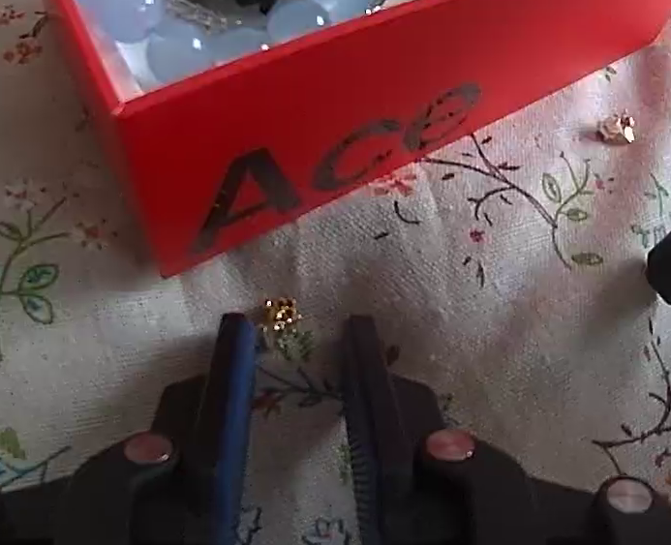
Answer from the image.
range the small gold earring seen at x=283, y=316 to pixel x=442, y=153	2.3 inches
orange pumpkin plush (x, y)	not visible
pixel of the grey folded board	can't see any grey folded board
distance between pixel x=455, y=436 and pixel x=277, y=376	1.8 inches
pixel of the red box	x=321, y=148
